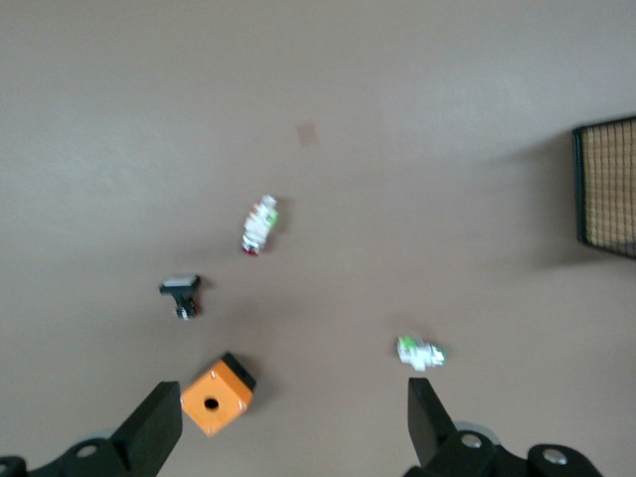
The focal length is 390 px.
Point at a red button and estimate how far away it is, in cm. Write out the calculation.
Location: (260, 224)
Opposite edges: (245, 250), (273, 198)
Span in pixels = √((273 − 245)² + (250 − 198)²) = 59 px
Physical span ≈ 8.2 cm
Distance from the camera = focal length × physical span ÷ span in pixels = 390 × 8.2 ÷ 59 = 54.2 cm
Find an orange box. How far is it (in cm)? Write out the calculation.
Location: (217, 395)
Opposite edges: (200, 374), (237, 416)
Span in pixels = √((237 − 200)² + (416 − 374)²) = 56 px
Physical span ≈ 7.7 cm
Distance from the camera = focal length × physical span ÷ span in pixels = 390 × 7.7 ÷ 56 = 53.6 cm
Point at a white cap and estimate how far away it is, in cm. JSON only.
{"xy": [268, 202], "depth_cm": 52.3}
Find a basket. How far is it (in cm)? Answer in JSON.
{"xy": [608, 183], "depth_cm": 48.3}
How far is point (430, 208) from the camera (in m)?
0.53
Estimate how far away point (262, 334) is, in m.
0.58
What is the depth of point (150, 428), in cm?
12.3
